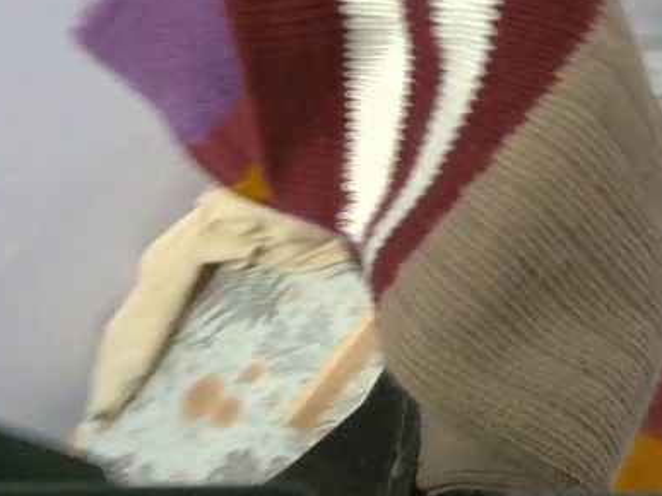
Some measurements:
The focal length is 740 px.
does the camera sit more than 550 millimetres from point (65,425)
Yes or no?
yes

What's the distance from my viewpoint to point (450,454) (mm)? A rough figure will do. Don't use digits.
eighty-eight millimetres

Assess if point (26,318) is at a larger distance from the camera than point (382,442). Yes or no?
yes

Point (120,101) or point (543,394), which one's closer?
point (543,394)

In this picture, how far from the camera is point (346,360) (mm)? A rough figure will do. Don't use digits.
five hundred seventy-eight millimetres

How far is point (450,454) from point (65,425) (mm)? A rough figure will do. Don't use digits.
seven hundred ninety millimetres

